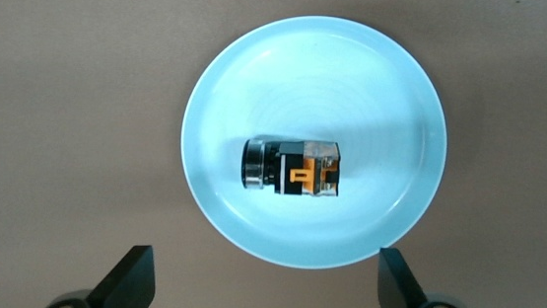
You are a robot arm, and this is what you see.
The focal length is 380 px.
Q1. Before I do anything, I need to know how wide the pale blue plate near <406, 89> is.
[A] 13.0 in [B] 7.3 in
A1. B

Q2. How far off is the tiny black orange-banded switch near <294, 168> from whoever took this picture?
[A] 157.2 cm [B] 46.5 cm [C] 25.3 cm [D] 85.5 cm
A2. C

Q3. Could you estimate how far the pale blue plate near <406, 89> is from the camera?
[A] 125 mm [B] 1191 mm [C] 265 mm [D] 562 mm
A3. C

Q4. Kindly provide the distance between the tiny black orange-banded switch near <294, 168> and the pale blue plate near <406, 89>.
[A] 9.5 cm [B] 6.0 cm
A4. A

